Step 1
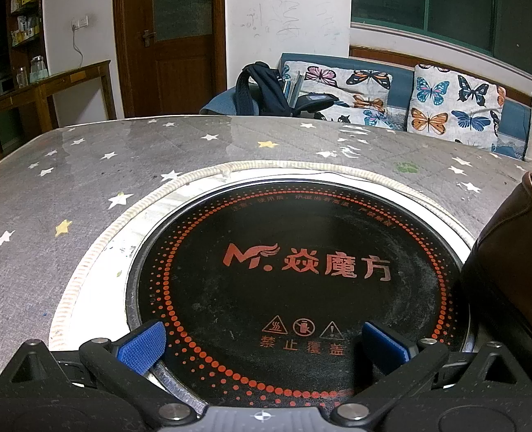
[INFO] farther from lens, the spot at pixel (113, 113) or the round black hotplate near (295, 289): the spot at pixel (113, 113)
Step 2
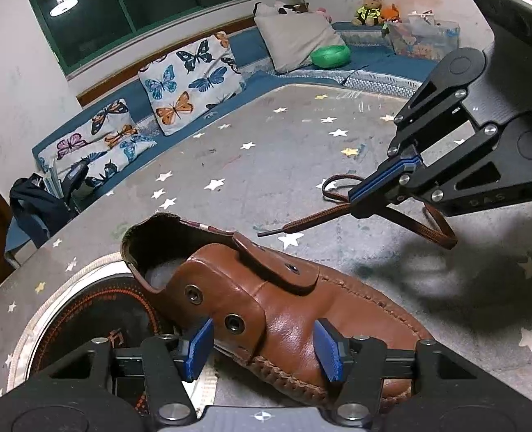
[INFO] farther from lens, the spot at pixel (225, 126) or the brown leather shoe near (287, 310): the spot at pixel (225, 126)
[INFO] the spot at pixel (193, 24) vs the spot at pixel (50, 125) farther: the spot at pixel (193, 24)
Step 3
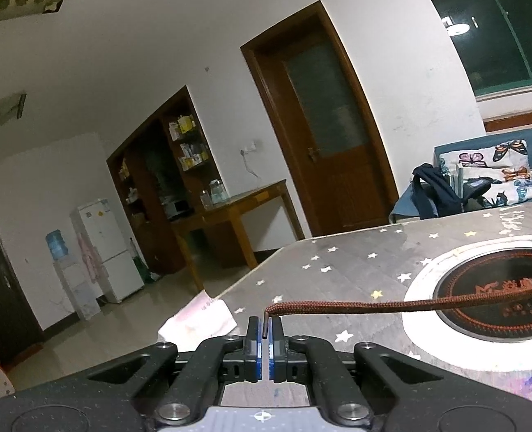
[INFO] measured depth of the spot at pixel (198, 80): 287 cm
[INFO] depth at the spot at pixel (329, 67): 234 cm
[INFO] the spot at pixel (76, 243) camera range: 374 cm
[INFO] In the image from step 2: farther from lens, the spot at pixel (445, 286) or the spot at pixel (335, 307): the spot at pixel (445, 286)
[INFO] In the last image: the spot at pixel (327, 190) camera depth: 272 cm
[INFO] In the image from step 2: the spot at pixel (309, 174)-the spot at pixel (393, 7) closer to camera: the spot at pixel (309, 174)
